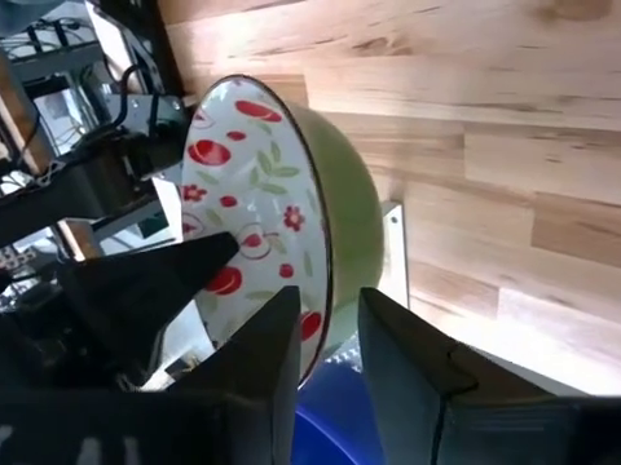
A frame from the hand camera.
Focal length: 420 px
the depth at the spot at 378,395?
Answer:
Approximately 88 mm
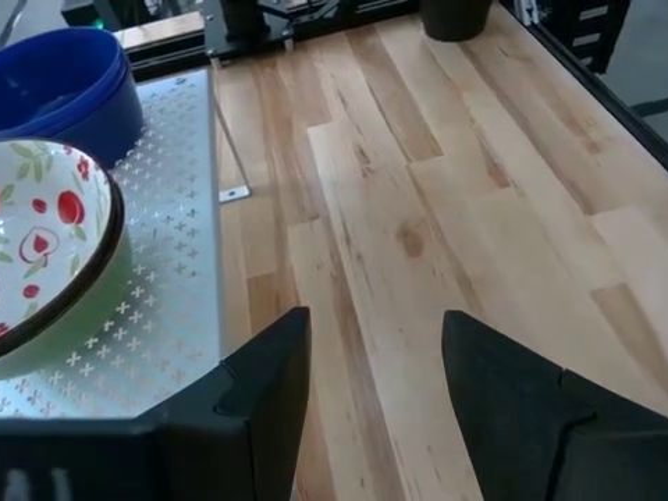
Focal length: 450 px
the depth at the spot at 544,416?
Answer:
Approximately 64 mm
